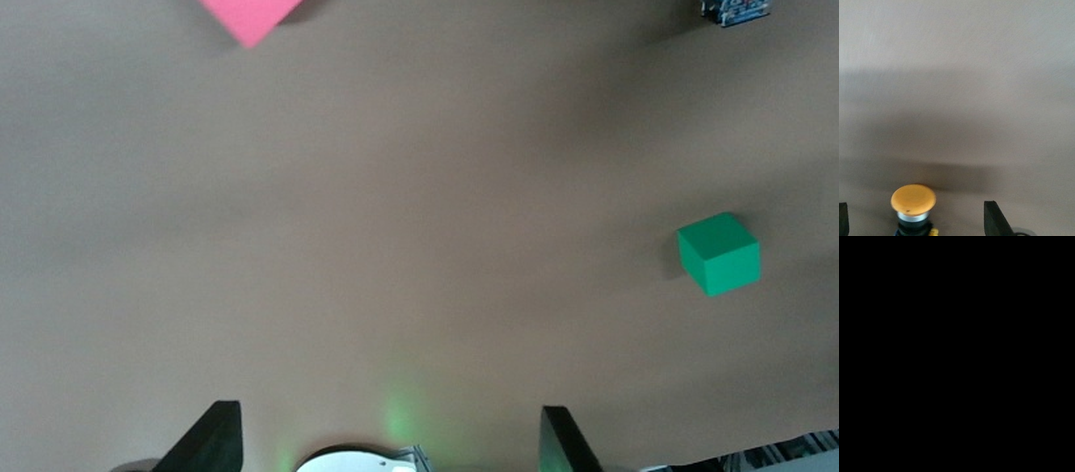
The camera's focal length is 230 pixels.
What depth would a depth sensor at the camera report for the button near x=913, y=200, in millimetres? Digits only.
200
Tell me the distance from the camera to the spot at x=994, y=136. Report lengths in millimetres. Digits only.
202
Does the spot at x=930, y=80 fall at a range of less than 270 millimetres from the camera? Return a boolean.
True
